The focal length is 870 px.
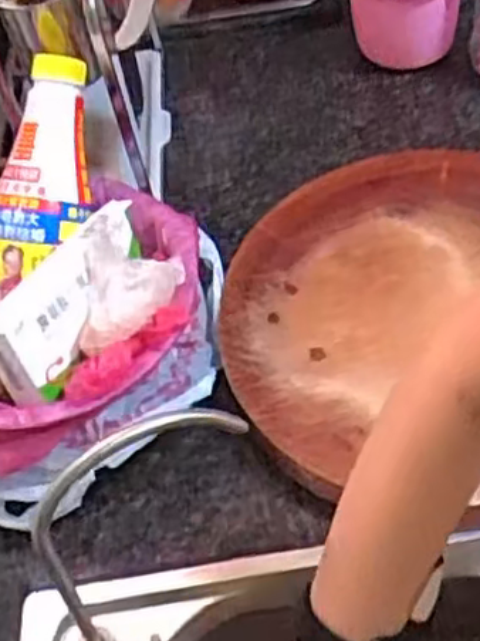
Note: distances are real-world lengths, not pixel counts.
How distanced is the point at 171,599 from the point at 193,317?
20.1 cm

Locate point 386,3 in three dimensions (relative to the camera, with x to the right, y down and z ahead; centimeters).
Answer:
(15.4, -33.4, 88.2)

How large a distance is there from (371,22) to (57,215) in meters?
0.433

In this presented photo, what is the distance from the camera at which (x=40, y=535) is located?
48.0 centimetres

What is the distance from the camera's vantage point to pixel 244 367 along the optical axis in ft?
2.316

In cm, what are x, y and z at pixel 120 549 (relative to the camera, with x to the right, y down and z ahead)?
(-8.7, 16.8, 67.4)

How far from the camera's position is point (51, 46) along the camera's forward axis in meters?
0.709

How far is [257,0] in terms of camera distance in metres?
1.086

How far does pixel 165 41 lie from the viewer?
1.063 meters

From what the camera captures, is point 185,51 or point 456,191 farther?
point 185,51

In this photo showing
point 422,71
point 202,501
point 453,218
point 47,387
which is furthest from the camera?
point 422,71

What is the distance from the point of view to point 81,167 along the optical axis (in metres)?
0.698

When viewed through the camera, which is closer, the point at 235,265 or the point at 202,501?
the point at 202,501

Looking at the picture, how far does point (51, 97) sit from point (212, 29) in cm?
44.0

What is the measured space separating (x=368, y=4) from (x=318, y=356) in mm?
404

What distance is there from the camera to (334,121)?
94.0 centimetres

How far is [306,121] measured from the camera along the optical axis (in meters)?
0.952

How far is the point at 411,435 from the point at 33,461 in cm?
30.1

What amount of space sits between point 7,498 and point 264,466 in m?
0.187

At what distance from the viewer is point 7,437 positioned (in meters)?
0.609

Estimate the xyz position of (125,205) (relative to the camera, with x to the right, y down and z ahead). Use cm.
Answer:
(-8.7, -9.0, 67.8)

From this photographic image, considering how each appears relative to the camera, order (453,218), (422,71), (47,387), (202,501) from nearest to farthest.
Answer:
(47,387)
(202,501)
(453,218)
(422,71)

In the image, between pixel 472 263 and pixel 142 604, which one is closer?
pixel 142 604
